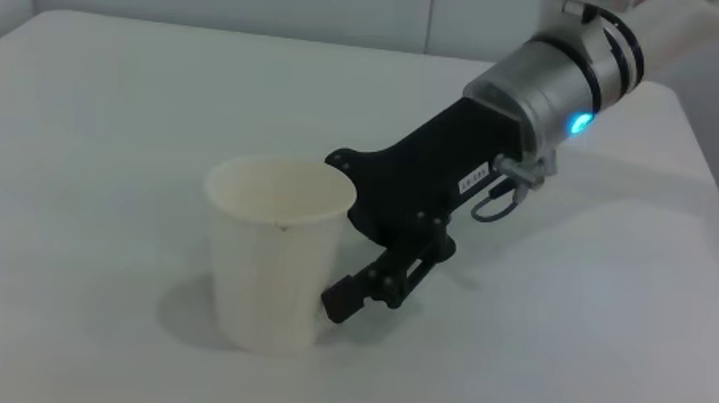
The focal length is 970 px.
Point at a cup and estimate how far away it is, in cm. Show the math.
Position in the image: (277, 207)
Edges: (280, 159), (280, 354)
Size in the image = 354 - 159 = 195 px
Real size ~ 9.8 cm
Depth = focal length * real size / size in the image = 970 * 9.8 / 195 = 48.7 cm
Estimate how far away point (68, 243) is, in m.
0.562
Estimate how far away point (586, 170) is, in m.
0.708
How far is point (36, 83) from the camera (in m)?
0.785
